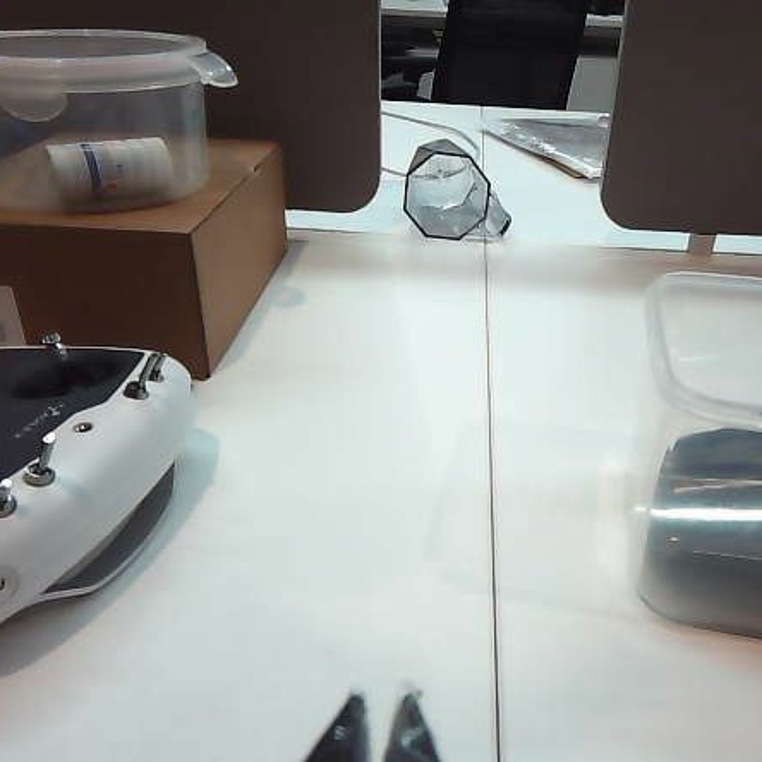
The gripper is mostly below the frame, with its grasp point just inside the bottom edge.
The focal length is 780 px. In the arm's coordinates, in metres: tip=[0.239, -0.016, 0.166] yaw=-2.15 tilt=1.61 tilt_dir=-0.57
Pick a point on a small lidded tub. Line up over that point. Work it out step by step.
Small lidded tub: pixel (64, 112)
Where the gripper would land: below the image
Offset right in the image ≈ -0.202 m
Offset up in the image ≈ 0.360 m
Image right, in the arm's axes = (cos(yaw), sin(yaw)) = (cos(-2.15), sin(-2.15)) = (-0.547, -0.837)
Image up, in the arm's axes = (-sin(yaw), cos(yaw)) = (0.837, -0.547)
Move = offset right · image right + offset up · image up = -0.202 · (-0.547, -0.837) + 0.360 · (0.837, -0.547) = (0.412, -0.028) m
New position = tip + move = (0.239, -0.016) + (0.412, -0.028) = (0.651, -0.044) m
Distance to move = √(0.412² + (-0.028)²) = 0.413 m
Lined up to begin with (within 0.02 m)? 0.413 ≥ 0.02, so no
